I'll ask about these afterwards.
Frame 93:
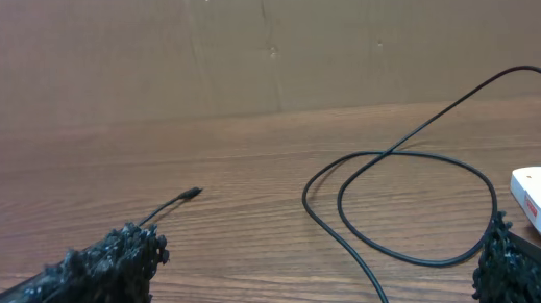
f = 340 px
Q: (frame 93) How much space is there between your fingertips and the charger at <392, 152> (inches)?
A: Something like 15.7 inches.
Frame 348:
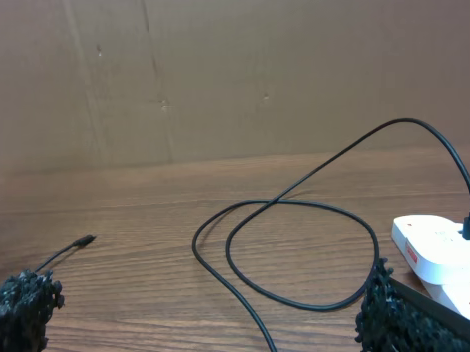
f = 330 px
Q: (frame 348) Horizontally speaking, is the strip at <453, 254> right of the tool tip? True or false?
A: True
